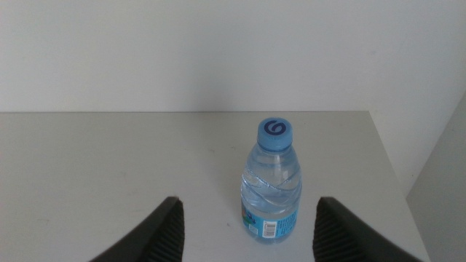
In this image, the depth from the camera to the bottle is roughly 33.1 centimeters.
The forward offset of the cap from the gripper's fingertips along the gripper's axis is 18.8 centimeters.
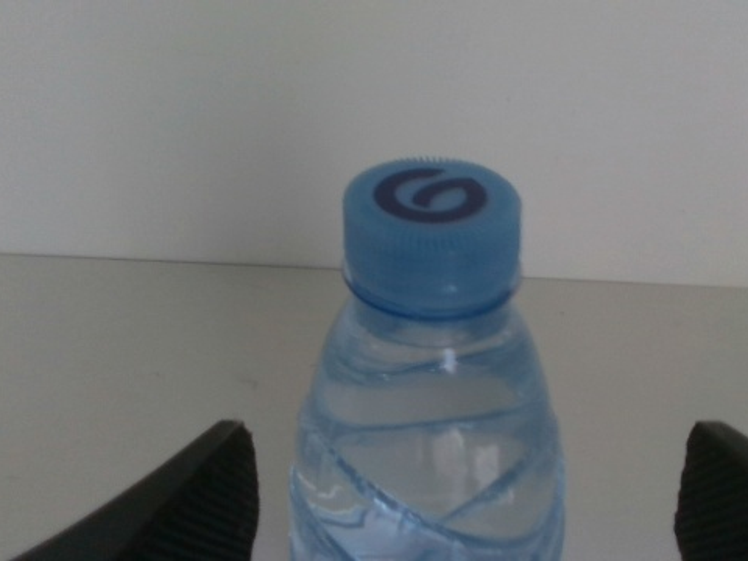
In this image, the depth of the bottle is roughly 26.7 centimeters.
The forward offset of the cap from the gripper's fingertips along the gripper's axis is 25.9 centimeters.
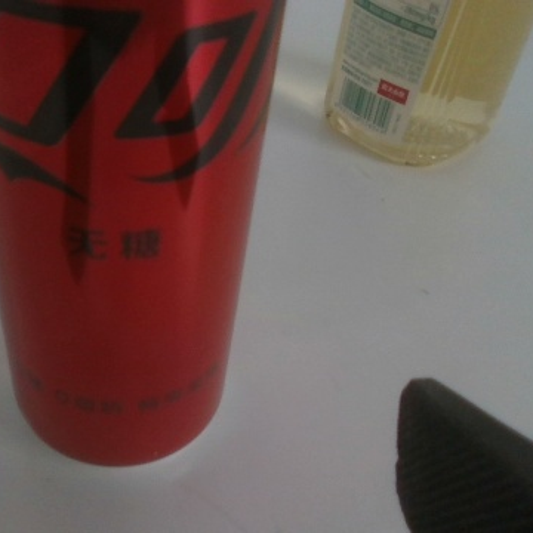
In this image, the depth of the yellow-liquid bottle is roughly 26.2 centimeters.
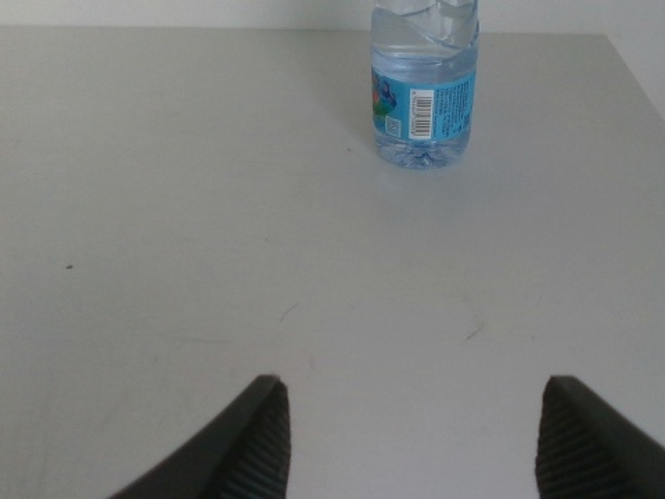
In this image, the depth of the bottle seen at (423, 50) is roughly 36.4 centimeters.
